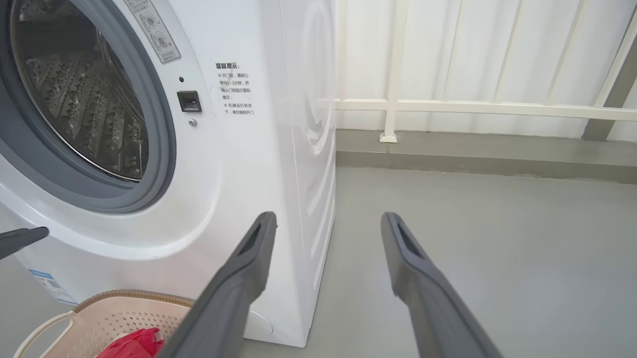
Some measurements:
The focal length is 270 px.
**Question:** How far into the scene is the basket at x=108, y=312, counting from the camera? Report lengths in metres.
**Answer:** 0.467m.

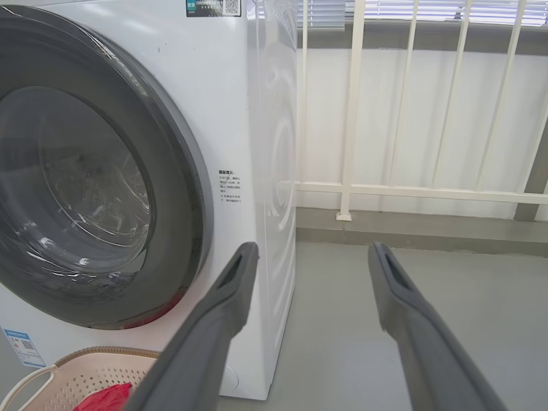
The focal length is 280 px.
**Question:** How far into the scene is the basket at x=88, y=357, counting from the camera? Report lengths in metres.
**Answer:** 0.566m.

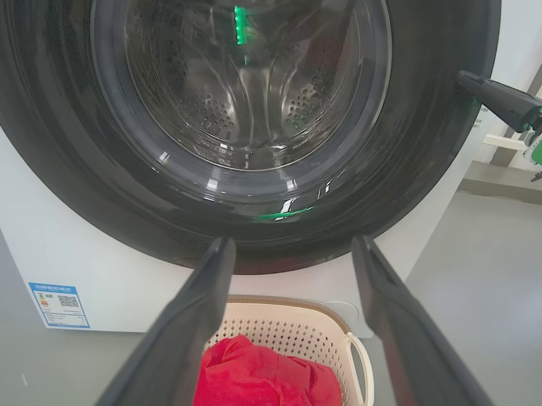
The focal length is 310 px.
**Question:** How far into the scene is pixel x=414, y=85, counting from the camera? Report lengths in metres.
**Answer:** 0.301m.

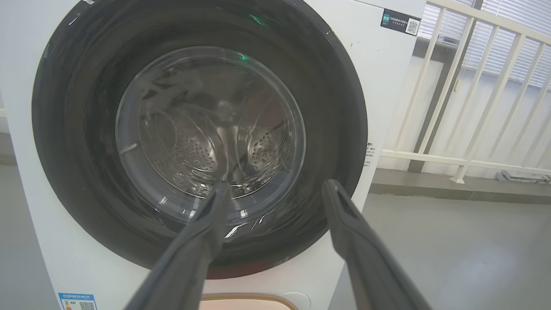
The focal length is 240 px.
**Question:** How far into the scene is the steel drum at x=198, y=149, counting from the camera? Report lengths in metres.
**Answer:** 0.431m.

